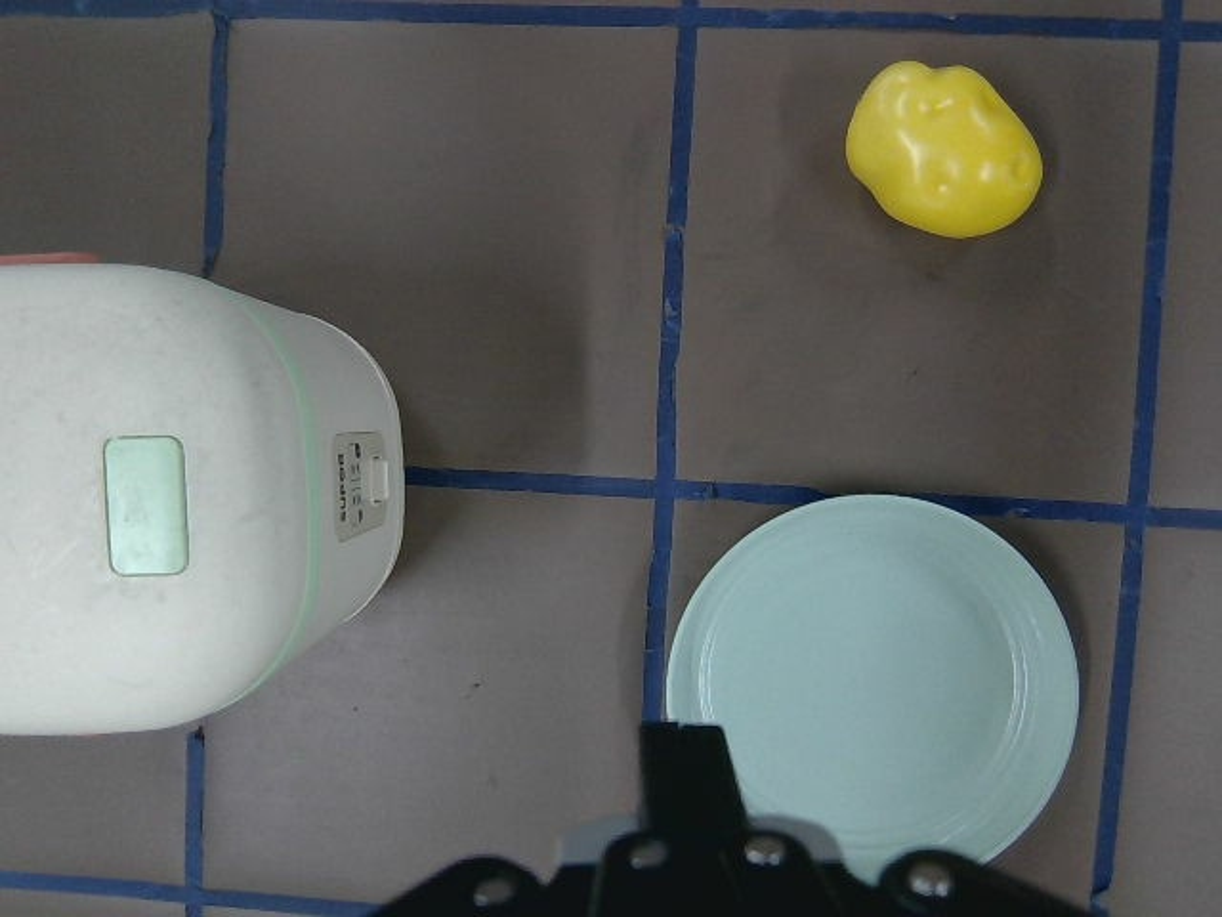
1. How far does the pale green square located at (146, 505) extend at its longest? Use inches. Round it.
Approximately 2in.
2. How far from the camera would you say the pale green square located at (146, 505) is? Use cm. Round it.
That's 29cm.
